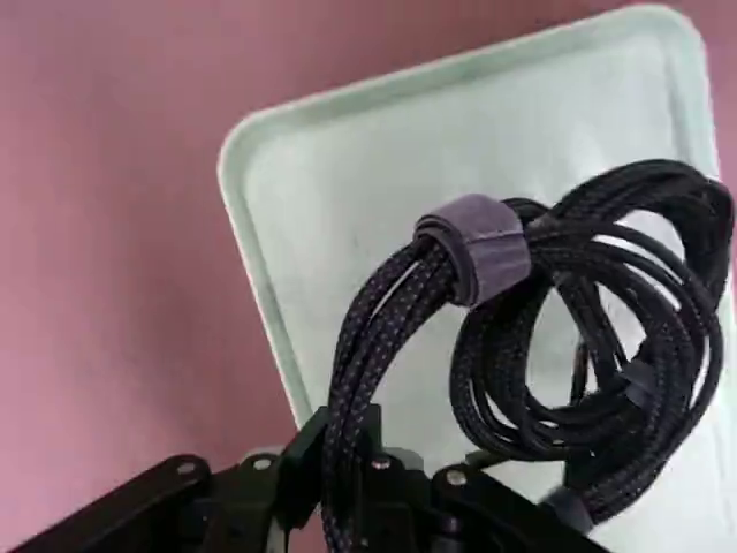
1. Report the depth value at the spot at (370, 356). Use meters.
The camera is 0.120 m from the spot at (370, 356).
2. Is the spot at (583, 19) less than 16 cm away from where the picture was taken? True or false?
false
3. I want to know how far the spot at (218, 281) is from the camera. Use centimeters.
I'd say 27.0 cm.
